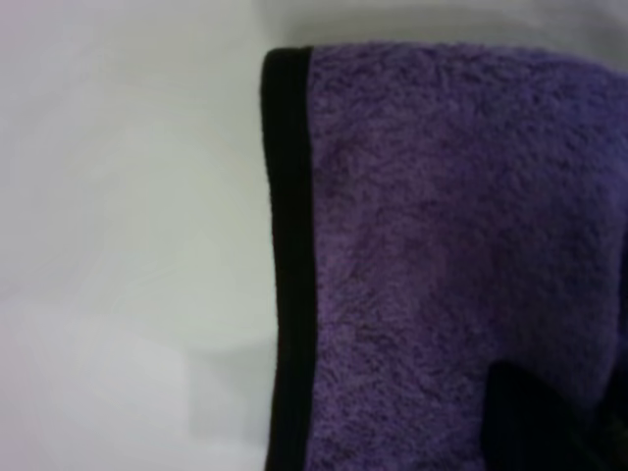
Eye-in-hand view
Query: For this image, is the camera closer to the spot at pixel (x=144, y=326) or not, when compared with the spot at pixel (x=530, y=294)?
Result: no
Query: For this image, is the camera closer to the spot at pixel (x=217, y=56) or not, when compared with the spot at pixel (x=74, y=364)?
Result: yes
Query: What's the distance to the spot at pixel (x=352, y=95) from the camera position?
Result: 109mm
